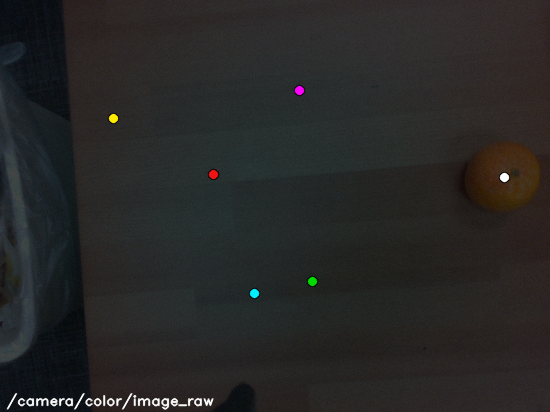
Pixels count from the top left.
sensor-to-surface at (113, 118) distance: 45.0cm.
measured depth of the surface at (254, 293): 43.8cm.
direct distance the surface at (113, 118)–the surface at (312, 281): 22.0cm.
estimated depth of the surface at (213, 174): 44.4cm.
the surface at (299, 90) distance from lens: 44.5cm.
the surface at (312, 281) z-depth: 43.7cm.
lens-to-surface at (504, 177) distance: 39.1cm.
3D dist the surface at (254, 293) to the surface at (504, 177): 21.6cm.
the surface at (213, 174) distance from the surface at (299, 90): 10.3cm.
